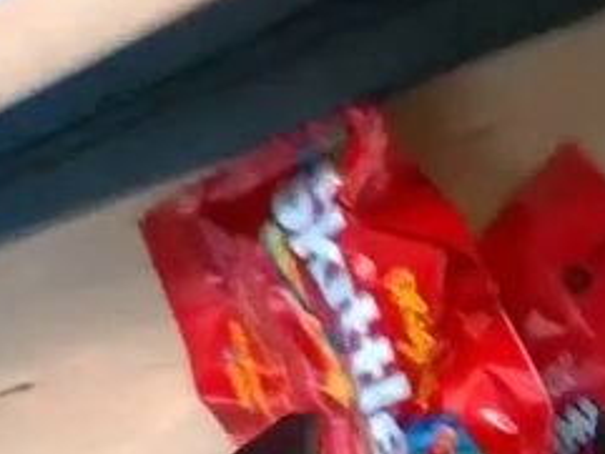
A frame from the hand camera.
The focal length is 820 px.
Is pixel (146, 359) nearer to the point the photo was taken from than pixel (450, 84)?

no

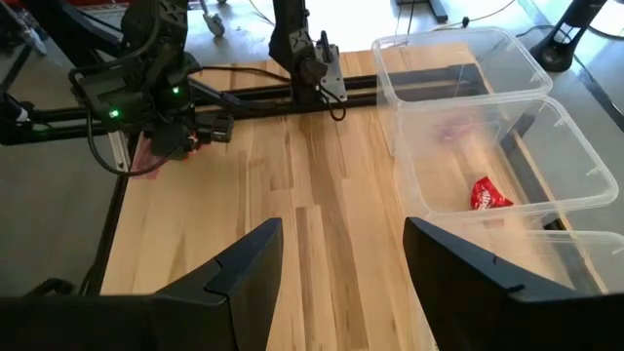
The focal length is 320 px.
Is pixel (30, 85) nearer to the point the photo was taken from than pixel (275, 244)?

no

